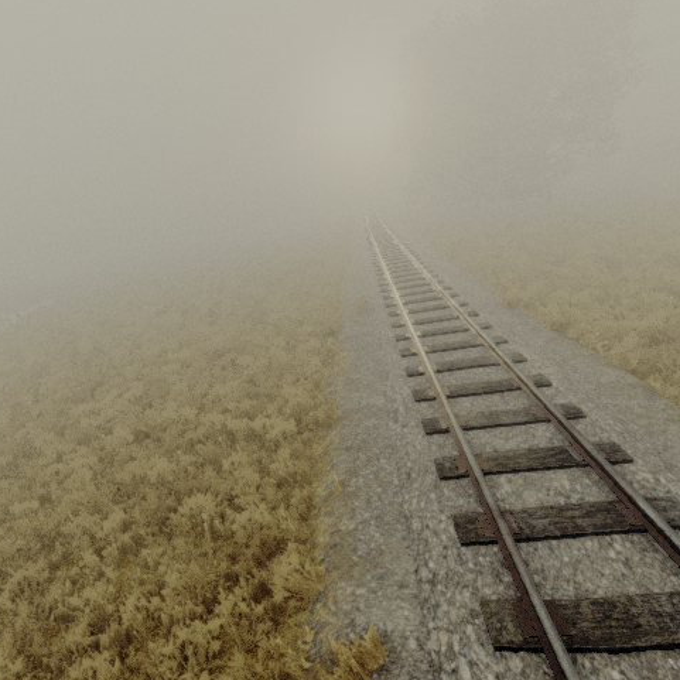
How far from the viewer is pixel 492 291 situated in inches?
642

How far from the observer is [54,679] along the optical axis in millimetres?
5239

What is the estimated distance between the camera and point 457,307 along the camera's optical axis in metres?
13.8

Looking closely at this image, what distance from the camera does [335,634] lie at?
4942mm

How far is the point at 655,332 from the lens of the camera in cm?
1106

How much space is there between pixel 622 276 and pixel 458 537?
1442 cm

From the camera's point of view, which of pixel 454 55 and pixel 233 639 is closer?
pixel 233 639

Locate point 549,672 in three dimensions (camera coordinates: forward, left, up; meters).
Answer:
(4.15, -1.70, -2.73)

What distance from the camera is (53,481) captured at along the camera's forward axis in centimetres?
911

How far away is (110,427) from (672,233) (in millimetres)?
22655

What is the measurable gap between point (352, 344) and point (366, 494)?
6.85 m

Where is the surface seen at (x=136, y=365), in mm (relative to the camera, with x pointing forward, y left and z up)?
(15014, 7019, -851)

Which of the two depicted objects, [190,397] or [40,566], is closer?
[40,566]

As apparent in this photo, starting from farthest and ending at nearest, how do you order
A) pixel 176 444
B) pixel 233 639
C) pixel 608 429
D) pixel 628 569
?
pixel 176 444
pixel 608 429
pixel 233 639
pixel 628 569

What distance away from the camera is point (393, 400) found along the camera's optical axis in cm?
937

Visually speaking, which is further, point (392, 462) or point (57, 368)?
point (57, 368)

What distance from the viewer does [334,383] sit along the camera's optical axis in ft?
37.4

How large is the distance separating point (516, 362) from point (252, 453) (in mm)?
5840

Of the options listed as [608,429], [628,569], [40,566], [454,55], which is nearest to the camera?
[628,569]

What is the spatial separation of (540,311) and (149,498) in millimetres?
10996
